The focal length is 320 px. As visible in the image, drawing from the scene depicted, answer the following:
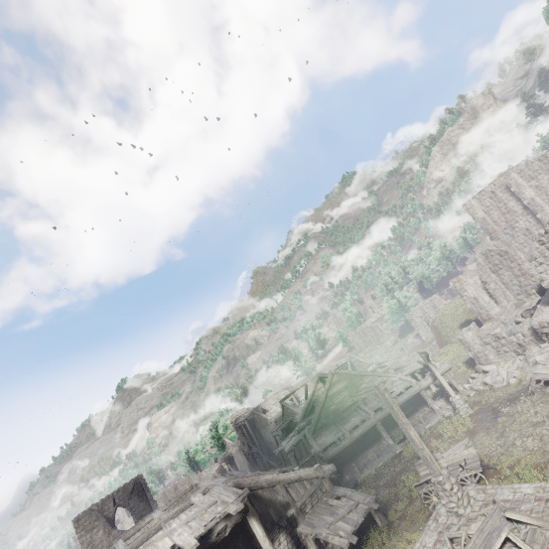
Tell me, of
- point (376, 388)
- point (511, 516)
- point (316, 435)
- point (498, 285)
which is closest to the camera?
point (511, 516)

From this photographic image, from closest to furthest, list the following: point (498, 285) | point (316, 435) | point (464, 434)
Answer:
point (464, 434)
point (316, 435)
point (498, 285)

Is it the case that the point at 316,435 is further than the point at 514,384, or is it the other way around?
the point at 316,435

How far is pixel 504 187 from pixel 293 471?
37.7 m

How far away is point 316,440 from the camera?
77.3ft

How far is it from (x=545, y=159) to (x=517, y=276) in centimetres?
1413

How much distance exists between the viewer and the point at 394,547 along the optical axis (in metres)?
13.4

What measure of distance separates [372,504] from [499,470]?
5.92 meters

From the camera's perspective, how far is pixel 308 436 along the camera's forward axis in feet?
79.4

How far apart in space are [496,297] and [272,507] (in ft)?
87.5

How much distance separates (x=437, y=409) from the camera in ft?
73.4

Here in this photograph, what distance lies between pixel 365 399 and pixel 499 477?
38.8ft

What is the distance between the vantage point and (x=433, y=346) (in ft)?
121

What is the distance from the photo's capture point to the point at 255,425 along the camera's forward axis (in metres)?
58.1

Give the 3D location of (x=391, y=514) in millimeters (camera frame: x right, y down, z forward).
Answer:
(5807, 11837, 15460)

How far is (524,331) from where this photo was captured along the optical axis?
21.1 meters

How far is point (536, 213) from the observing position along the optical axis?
3407 cm

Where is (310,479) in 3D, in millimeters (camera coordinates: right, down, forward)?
(2036, 11382, 17607)

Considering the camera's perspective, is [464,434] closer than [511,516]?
No

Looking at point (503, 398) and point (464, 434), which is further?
point (503, 398)

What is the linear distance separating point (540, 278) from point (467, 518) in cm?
2597

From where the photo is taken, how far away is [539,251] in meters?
19.3

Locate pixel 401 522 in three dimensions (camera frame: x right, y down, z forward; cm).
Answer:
(596, 1158, 1463)
